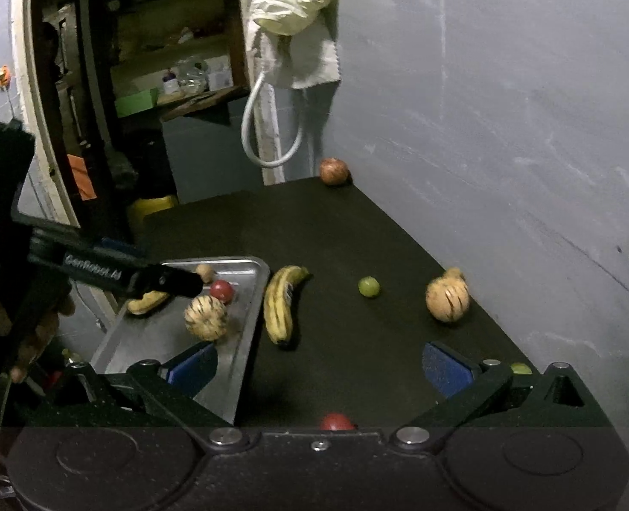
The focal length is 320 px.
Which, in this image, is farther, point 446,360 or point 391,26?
point 391,26

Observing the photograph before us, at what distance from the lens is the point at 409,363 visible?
31.3cm

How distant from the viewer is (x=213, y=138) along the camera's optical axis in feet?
3.948

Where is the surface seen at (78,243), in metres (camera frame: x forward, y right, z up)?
(0.150, -0.138, 0.008)

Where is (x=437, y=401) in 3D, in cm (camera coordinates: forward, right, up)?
(27.0, 11.9, -14.1)

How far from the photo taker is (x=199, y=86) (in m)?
1.781

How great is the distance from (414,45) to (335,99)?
0.332 m

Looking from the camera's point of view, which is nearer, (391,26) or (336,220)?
(391,26)

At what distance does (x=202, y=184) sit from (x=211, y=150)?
5.92 inches

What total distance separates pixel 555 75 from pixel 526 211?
0.466ft

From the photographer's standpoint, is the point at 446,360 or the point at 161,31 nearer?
the point at 446,360

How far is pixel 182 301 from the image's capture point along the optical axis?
0.424m

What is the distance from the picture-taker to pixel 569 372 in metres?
0.069

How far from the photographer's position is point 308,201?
0.640 meters

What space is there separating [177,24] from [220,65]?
447 millimetres

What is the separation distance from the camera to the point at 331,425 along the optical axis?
240mm

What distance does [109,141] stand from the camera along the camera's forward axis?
1.622 m

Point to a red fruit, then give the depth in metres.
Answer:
(336, 421), 0.242 metres
